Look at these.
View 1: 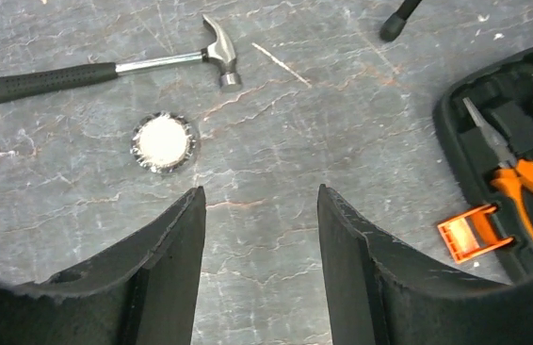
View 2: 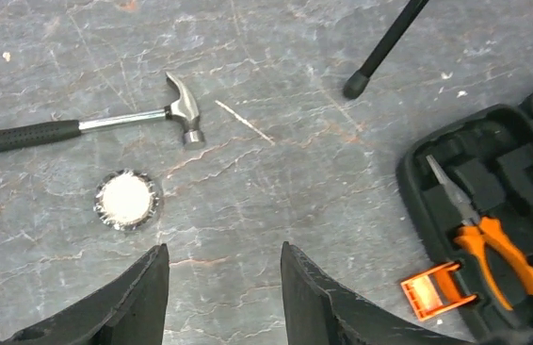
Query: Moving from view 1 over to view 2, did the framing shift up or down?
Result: up
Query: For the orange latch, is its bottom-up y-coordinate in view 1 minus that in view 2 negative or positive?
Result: positive
